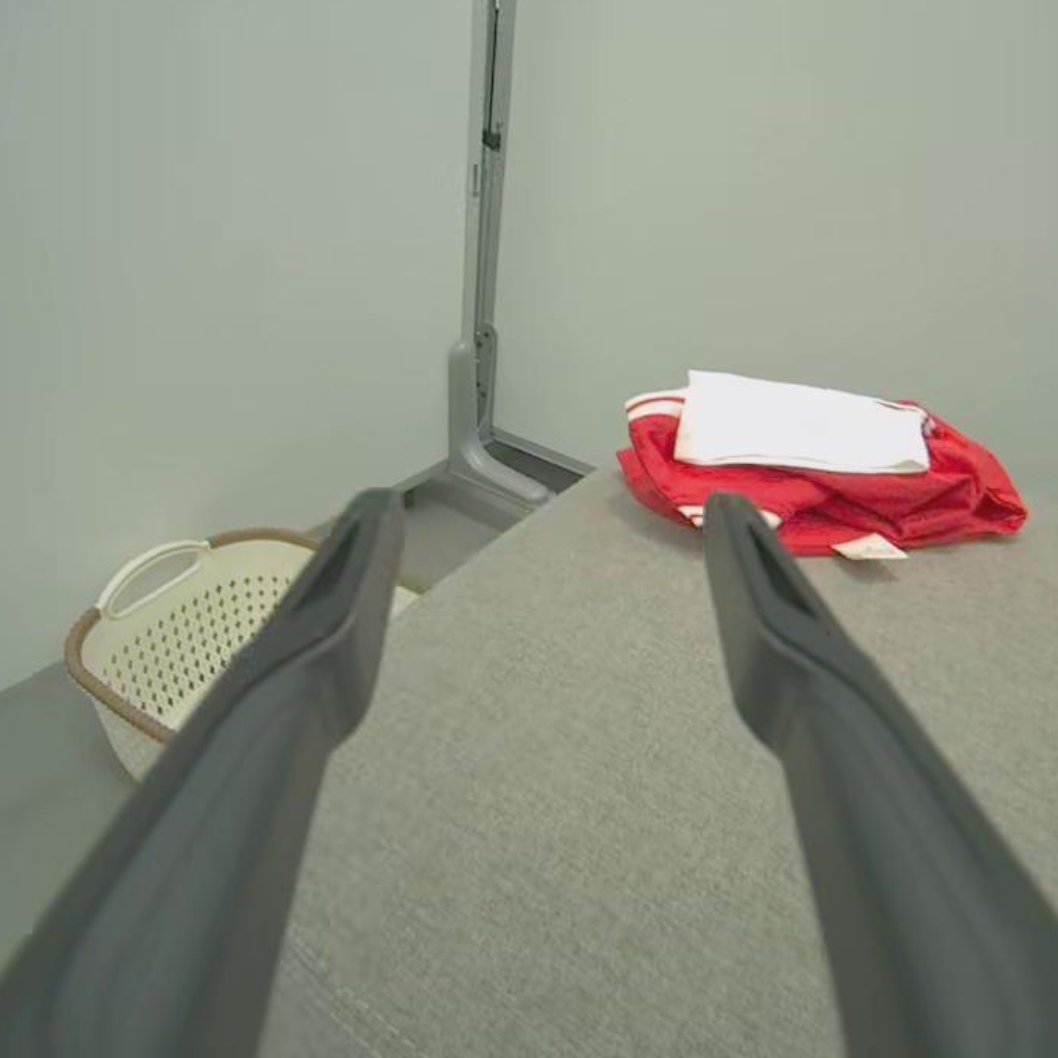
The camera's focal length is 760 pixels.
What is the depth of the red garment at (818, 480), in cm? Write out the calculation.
Real size ≈ 23.0 cm
Opposite edges: (620, 463), (1017, 497)
Apparent size = √((1017 - 620)² + (497 - 463)²) = 398 px
Distance from the camera = focal length · real size / apparent size = 760 · 23.0 / 398 = 43.9 cm
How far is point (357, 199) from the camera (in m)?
0.763
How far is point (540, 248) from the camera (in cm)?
100.5
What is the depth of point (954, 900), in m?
0.055
